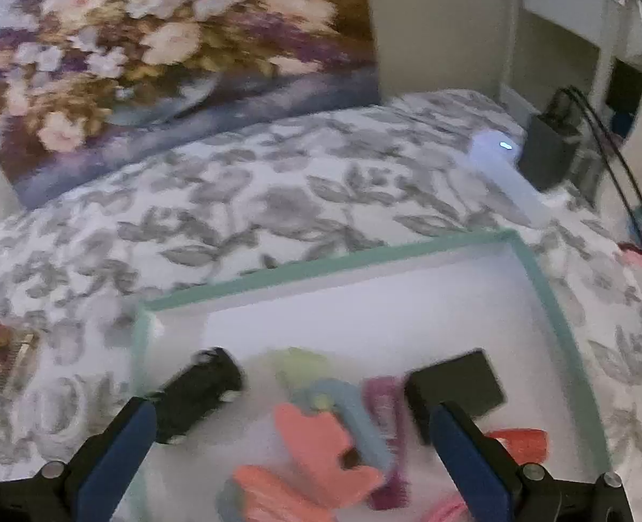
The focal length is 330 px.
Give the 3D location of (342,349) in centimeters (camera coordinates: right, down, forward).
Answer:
(1.4, 5.8, 21.1)

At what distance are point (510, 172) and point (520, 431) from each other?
0.769 feet

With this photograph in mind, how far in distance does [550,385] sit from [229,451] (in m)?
0.22

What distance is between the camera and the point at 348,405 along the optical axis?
169mm

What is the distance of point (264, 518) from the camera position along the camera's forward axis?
5.15 inches

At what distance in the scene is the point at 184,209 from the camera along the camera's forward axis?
0.32 metres

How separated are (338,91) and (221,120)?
0.16 metres

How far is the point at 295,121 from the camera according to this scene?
1.313 feet

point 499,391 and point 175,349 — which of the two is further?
point 175,349

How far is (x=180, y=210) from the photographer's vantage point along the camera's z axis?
0.32 metres

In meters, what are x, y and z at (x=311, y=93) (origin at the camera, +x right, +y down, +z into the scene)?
(-0.008, -0.219, 0.390)

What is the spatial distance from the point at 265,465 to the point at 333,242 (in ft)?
0.58

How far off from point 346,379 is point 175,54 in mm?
403

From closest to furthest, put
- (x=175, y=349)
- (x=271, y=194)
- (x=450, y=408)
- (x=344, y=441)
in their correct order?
1. (x=450, y=408)
2. (x=344, y=441)
3. (x=175, y=349)
4. (x=271, y=194)

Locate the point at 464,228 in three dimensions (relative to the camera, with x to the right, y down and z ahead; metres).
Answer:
(0.125, -0.031, 0.269)

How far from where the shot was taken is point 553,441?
0.502 feet

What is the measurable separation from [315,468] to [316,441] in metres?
0.01

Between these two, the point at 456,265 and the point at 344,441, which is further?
the point at 456,265

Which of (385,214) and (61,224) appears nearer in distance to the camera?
(385,214)

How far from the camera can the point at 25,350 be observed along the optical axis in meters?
0.23

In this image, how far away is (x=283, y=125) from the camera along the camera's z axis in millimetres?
398

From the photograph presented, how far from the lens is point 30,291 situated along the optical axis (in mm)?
282

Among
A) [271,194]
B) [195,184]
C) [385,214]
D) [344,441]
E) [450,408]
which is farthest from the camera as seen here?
[195,184]
